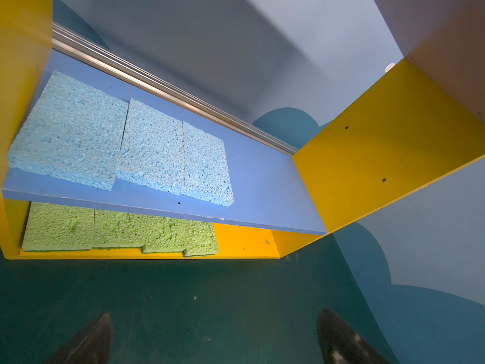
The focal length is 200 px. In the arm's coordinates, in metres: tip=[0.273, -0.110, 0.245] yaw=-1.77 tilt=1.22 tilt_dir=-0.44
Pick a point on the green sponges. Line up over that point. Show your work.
Green sponges: at (116, 229)
Where the gripper would land: (107, 357)
Gap right in the image ≈ -0.036 m, ignoring height (the point only appears right of the landing spot because of the viewpoint)
Gap up in the image ≈ 0.136 m
Image right, in the arm's axes = (cos(yaw), sin(yaw)) = (cos(-1.77), sin(-1.77)) = (-0.198, -0.980)
Image up, in the arm's axes = (-sin(yaw), cos(yaw)) = (0.980, -0.198)
Move = gap right × image right + gap up × image up = -0.036 × (-0.198, -0.980) + 0.136 × (0.980, -0.198) = (0.140, 0.008) m
Goal = tip + move = (0.273, -0.110) + (0.140, 0.008) = (0.413, -0.102) m
Length of the move = √(0.140² + 0.008²) = 0.140 m
Lined up already (within 0.02 m)? 0.140 ≥ 0.02, so no
